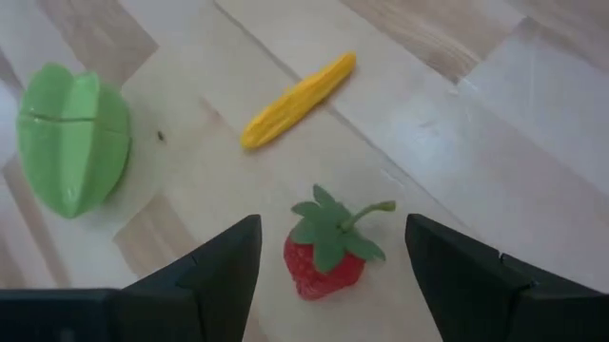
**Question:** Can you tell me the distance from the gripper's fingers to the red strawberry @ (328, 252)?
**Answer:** approx. 1 cm

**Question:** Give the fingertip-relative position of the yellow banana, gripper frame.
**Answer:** left by 2 cm, up by 3 cm, forward by 6 cm

